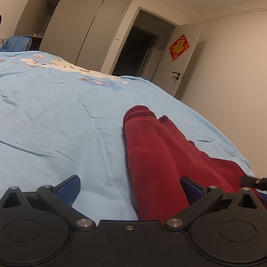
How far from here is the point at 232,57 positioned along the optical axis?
1.591 m

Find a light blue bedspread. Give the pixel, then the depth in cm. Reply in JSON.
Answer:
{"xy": [46, 115], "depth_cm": 23.1}

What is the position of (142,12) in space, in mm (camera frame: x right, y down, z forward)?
(195, -2493, 2440)

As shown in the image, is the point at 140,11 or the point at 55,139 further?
the point at 140,11

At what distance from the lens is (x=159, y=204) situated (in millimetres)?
112

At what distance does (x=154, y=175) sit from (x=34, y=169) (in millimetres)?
115

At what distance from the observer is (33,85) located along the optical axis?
1.119ft

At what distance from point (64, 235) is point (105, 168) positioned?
0.402 feet

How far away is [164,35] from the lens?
3437 mm

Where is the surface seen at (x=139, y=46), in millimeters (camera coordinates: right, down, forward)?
(180, -2504, 3942)

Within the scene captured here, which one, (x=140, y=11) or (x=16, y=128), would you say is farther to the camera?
(x=140, y=11)

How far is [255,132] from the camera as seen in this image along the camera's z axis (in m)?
1.201

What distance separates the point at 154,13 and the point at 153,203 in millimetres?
3263

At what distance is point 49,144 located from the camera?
16.7cm

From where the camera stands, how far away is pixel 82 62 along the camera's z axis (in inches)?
96.90

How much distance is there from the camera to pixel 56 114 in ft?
0.810

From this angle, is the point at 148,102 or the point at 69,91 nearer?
the point at 69,91

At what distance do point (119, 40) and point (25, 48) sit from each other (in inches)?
65.30
